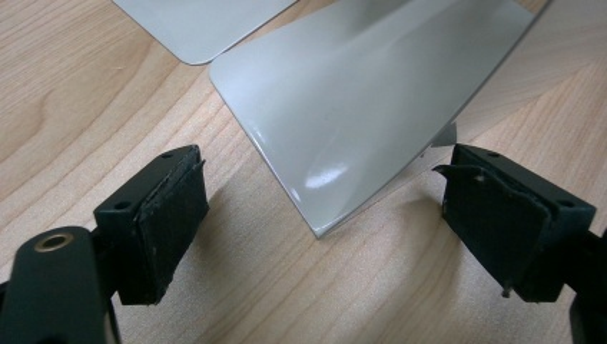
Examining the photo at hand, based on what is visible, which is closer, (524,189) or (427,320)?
(524,189)

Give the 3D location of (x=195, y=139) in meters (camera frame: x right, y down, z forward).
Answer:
(-0.039, -0.012, 0.113)

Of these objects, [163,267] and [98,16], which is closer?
[163,267]

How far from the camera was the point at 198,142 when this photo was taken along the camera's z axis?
0.112m

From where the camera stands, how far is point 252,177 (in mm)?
107

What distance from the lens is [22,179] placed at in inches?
4.17

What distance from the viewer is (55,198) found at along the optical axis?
103 millimetres

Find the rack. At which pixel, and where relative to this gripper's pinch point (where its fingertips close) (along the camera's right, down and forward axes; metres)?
(358, 108), offset (0.009, -0.028, -0.007)

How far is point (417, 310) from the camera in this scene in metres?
0.089

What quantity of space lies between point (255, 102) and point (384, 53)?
0.052m

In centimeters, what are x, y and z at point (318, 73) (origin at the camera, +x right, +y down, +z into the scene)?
(0.6, -3.6, 11.3)

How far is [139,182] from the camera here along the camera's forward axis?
0.070 m

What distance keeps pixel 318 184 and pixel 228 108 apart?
46 millimetres

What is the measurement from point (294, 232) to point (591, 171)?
106 mm

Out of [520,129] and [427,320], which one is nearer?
[427,320]

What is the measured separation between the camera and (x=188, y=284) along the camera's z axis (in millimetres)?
92

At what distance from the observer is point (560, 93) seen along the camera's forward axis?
12.1 centimetres

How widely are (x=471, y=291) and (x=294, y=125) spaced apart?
0.075 meters
